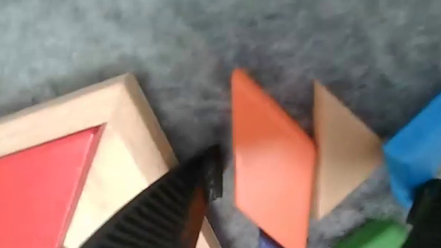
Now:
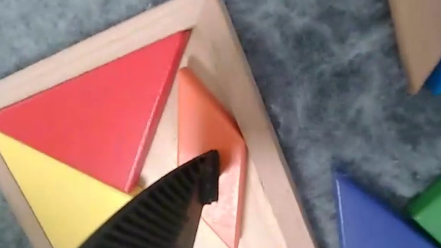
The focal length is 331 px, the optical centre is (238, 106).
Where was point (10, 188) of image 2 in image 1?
out of view
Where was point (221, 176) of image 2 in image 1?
hidden
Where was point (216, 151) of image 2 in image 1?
hidden
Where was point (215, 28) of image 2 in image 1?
[126, 125]
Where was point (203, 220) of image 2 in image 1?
out of view
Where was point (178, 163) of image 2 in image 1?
hidden
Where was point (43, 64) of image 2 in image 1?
out of view
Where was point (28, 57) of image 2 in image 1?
out of view
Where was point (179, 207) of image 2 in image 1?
on the gripper
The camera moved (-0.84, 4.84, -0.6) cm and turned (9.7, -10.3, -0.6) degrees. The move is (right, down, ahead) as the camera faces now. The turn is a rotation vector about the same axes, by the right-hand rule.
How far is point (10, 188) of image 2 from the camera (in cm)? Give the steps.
In image 1: out of view, so can't triangulate
Depth by eye ≈ 14.7 cm
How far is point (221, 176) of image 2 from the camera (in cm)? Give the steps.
In image 1: hidden, so can't triangulate
Depth by eye ≈ 12.9 cm
